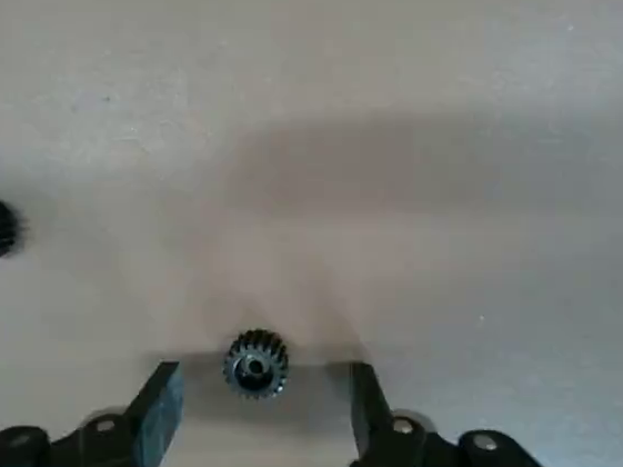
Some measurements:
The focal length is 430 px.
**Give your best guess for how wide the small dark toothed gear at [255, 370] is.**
About 0.8 in

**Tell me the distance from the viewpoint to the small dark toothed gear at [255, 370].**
About 5.9 in

